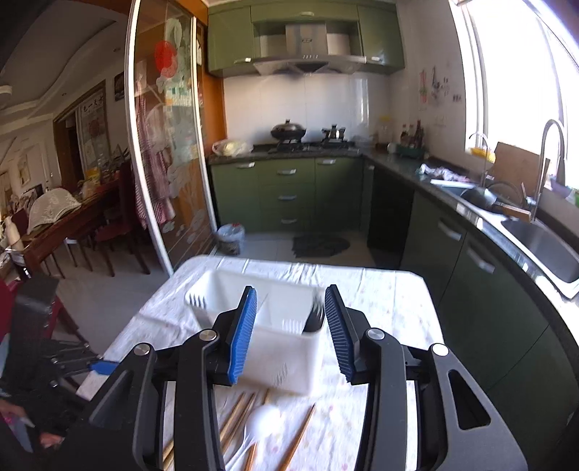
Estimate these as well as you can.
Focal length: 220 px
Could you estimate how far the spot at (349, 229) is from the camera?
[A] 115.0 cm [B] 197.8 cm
B
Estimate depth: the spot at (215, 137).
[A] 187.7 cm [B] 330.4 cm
A
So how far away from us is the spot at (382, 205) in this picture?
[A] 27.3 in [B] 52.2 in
B
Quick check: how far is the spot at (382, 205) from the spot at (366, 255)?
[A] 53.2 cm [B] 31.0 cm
A
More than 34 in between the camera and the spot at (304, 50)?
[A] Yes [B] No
A
